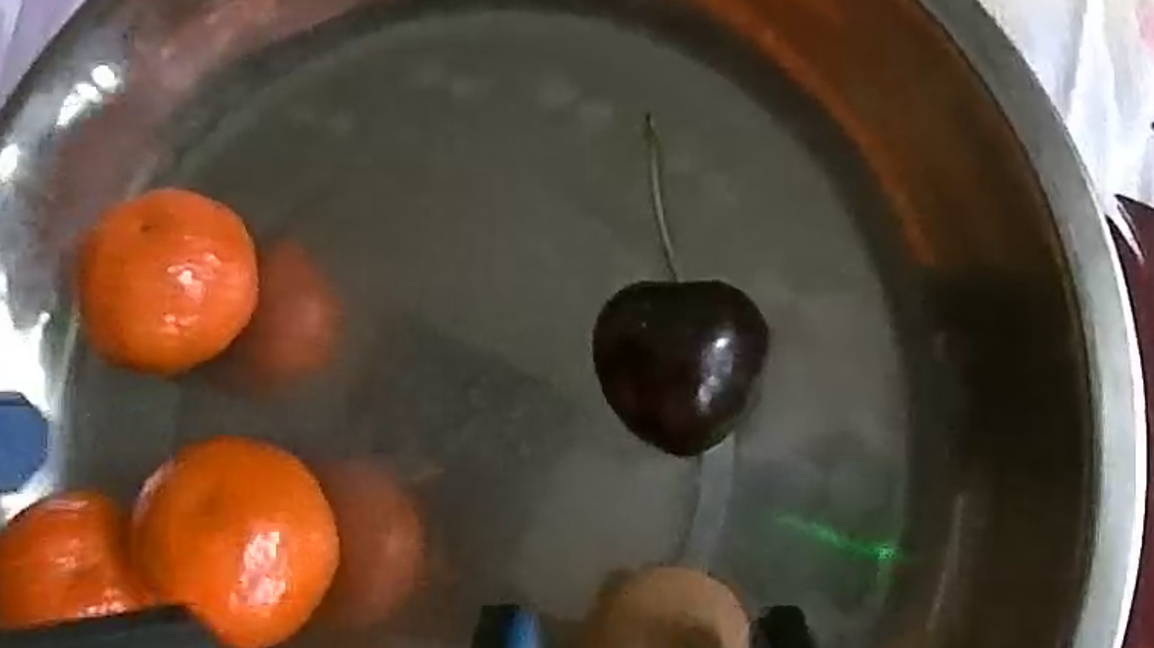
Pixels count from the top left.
Side to side, the width of the dark cherry at x=677, y=354 is about 2.7 cm.
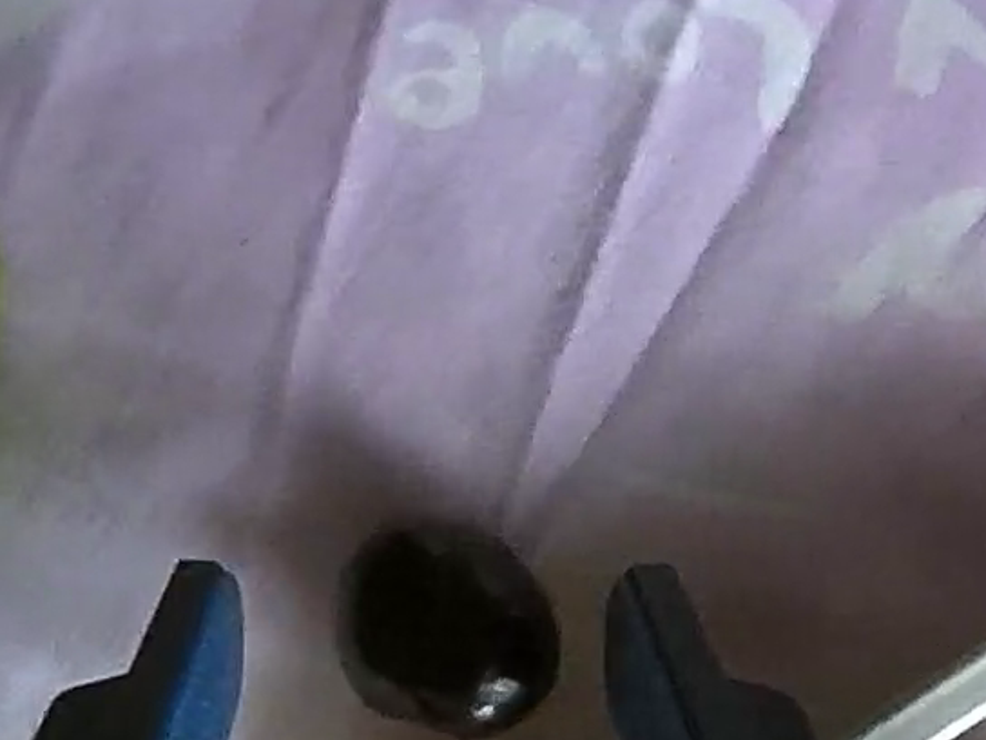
Side to side, the width of the small dark round fruit at x=446, y=621 is about 2.7 cm.
